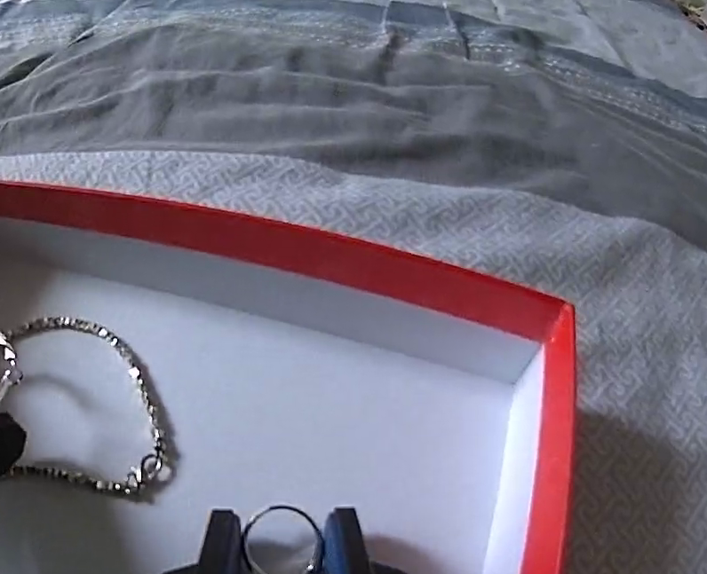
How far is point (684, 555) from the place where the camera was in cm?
12.2

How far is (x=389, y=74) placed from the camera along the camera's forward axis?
0.291 m

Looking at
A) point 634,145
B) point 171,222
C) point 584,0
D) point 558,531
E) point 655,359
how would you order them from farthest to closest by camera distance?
point 584,0
point 634,145
point 655,359
point 171,222
point 558,531

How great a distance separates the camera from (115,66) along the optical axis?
281 mm

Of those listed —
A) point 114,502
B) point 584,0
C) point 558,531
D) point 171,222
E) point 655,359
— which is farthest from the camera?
point 584,0

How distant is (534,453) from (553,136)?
0.199 m

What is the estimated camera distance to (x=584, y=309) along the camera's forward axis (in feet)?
0.585

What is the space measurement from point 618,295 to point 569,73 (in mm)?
235

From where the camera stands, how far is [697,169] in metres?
0.286

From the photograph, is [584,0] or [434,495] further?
[584,0]

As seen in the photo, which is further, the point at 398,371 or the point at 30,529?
the point at 398,371

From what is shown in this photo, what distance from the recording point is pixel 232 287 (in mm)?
152

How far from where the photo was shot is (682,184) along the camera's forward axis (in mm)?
264

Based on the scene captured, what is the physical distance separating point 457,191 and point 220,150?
0.097 m

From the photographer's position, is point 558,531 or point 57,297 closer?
point 558,531

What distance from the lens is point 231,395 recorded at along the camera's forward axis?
0.140 meters

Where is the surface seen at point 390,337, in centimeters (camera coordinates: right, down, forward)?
(1.0, 1.4, 15.0)

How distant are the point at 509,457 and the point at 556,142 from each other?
0.186 metres

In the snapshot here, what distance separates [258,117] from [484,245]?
0.120m

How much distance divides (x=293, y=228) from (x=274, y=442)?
5.4 cm

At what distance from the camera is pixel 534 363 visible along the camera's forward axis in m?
0.136

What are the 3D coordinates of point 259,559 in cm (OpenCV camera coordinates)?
(-2.1, 6.3, 11.3)

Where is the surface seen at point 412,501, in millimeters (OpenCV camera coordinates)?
(16, 52, 127)
